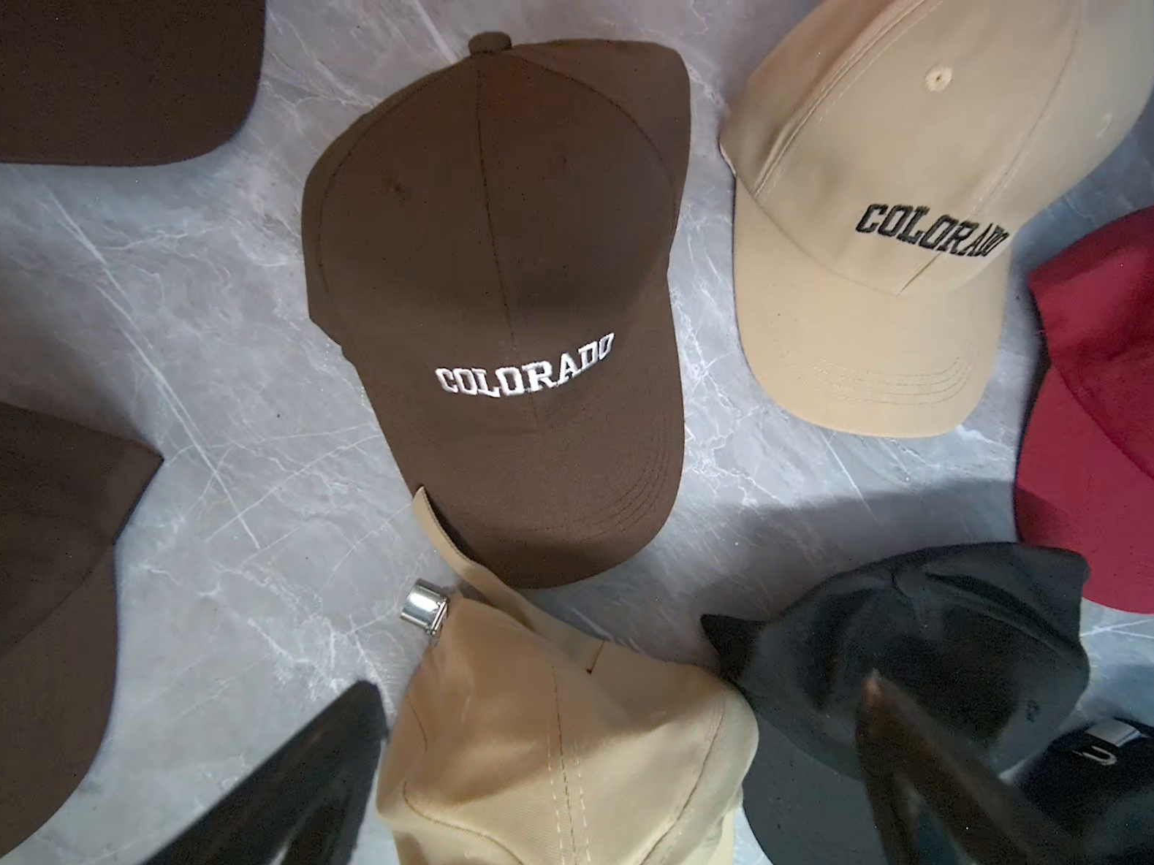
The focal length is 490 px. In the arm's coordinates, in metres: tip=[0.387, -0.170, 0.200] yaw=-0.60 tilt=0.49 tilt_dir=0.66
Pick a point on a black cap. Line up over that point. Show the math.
Black cap: pixel (957, 619)
Going straight down, the gripper lands at: (574, 535)
Offset right in the picture ≈ 0.195 m
Offset up in the picture ≈ -0.042 m
Picture right, in the arm's axes = (cos(yaw), sin(yaw)) = (cos(-0.60), sin(-0.60)) = (0.825, -0.565)
Picture up, in the arm's axes = (-sin(yaw), cos(yaw)) = (0.565, 0.825)
Move = offset right * picture right + offset up * picture up = 0.195 * (0.825, -0.565) + (-0.042) * (0.565, 0.825) = (0.137, -0.145) m
Goal = tip + move = (0.387, -0.170) + (0.137, -0.145) = (0.524, -0.315) m
Distance to move = sqrt(0.137^2 + (-0.145)^2) = 0.199 m
Lined up already (within 0.02 m)? 0.199 >= 0.02, so no
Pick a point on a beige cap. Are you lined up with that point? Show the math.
Beige cap: pixel (919, 120)
Going straight down, the gripper lands at: (574, 535)
Offset right in the picture ≈ 0.144 m
Offset up in the picture ≈ 0.174 m
Picture right, in the arm's axes = (cos(yaw), sin(yaw)) = (cos(-0.60), sin(-0.60)) = (0.825, -0.565)
Picture up, in the arm's axes = (-sin(yaw), cos(yaw)) = (0.565, 0.825)
Move = offset right * picture right + offset up * picture up = 0.144 * (0.825, -0.565) + 0.174 * (0.565, 0.825) = (0.217, 0.062) m
Goal = tip + move = (0.387, -0.170) + (0.217, 0.062) = (0.604, -0.108) m
Distance to move = sqrt(0.217^2 + 0.062^2) = 0.226 m
Lined up (within 0.02 m)? 0.226 >= 0.02, so no
